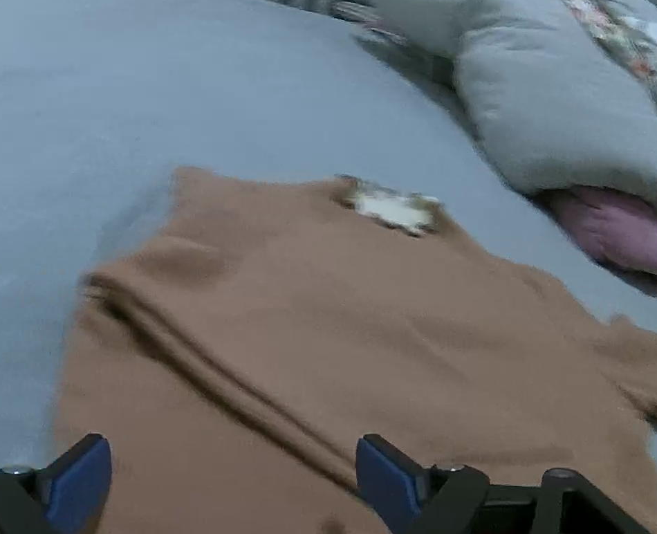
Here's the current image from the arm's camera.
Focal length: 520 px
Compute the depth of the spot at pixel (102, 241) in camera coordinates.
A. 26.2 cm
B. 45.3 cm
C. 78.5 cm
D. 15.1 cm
A
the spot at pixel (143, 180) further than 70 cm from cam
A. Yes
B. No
B
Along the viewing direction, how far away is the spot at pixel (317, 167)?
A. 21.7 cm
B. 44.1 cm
B
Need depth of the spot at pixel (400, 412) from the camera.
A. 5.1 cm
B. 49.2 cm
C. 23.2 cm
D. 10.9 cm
C
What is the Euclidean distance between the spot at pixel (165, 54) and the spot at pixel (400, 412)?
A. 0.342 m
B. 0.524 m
B
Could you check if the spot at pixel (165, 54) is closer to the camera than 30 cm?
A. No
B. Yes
A
